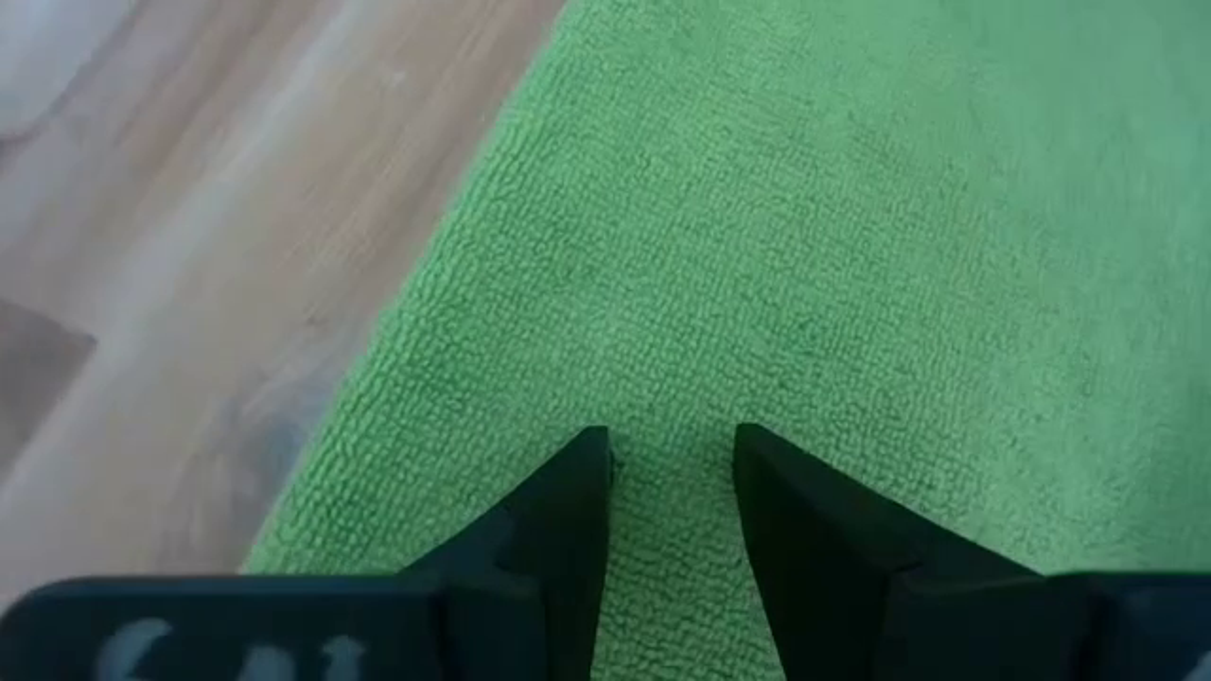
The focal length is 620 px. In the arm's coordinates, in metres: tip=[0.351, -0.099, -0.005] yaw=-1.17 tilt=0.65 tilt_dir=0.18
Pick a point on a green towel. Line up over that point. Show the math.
Green towel: at (829, 216)
Going straight down, the gripper lands at: (662, 455)
Gap right in the image ≈ 0.037 m
Gap up in the image ≈ 0.052 m
Image right, in the arm's axes = (cos(yaw), sin(yaw)) = (cos(-1.17), sin(-1.17)) = (0.390, -0.921)
Image up, in the arm's axes = (-sin(yaw), cos(yaw)) = (0.921, 0.390)
Move = gap right * image right + gap up * image up = 0.037 * (0.390, -0.921) + 0.052 * (0.921, 0.390) = (0.062, -0.014) m
New position = tip + move = (0.351, -0.099) + (0.062, -0.014) = (0.413, -0.113) m
Length of the move = sqrt(0.062^2 + (-0.014)^2) = 0.064 m
Lined up before the move (within 0.02 m)? 0.064 >= 0.02, so no
